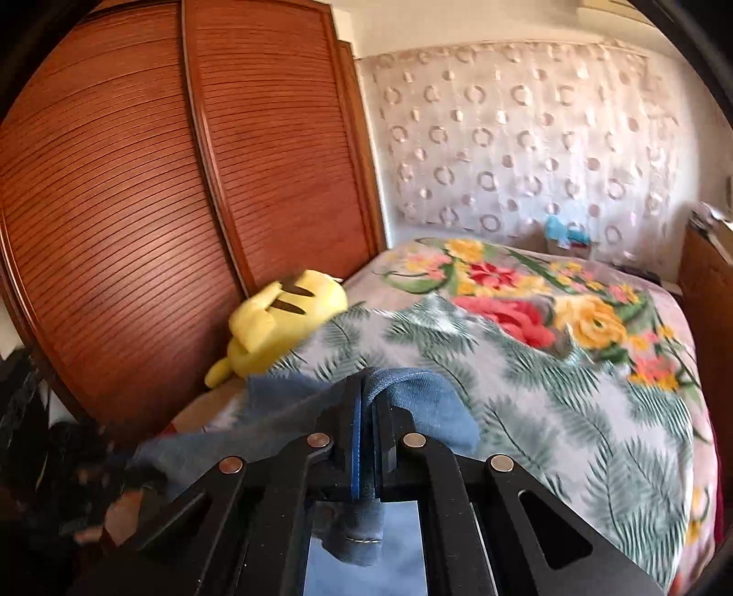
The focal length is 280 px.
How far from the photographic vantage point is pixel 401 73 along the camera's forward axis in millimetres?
1436

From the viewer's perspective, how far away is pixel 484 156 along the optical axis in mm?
1522

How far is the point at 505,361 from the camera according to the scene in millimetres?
457

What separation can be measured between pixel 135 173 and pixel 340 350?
0.67 m

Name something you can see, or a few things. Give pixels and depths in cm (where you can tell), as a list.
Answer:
- pants (412, 394)
- slatted wooden wardrobe doors (137, 206): 50.4 cm

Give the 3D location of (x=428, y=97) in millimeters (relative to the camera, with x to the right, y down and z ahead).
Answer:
(440, -1474, 1468)

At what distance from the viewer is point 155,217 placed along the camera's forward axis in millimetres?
555

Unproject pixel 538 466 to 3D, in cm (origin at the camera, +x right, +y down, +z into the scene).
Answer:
(23.2, 19.5, 29.1)

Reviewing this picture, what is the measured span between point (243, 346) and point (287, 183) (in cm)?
55.8

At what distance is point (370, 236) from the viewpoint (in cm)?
131.1

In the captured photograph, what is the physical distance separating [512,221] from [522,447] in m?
1.75

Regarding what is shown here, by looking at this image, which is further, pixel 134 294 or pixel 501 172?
pixel 501 172

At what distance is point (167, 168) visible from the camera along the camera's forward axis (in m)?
0.54

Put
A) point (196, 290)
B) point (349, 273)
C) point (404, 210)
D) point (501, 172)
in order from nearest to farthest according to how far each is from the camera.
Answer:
point (196, 290) < point (349, 273) < point (501, 172) < point (404, 210)

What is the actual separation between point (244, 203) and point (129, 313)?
1.495ft

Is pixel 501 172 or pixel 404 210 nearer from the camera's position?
pixel 501 172

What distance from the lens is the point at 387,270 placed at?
48.83 inches

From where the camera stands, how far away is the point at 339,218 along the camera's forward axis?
112.2cm
